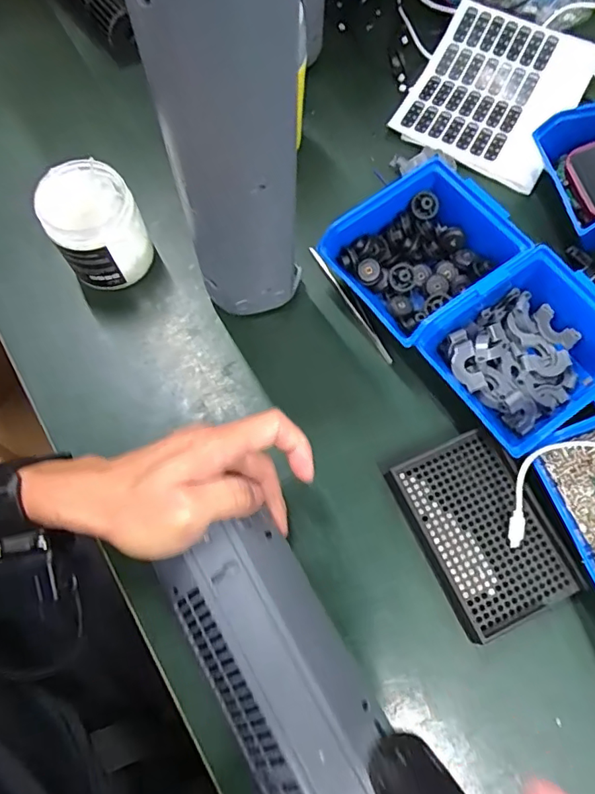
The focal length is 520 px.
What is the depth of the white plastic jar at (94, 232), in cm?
44.5
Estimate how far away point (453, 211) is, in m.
0.410
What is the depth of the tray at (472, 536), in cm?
38.8
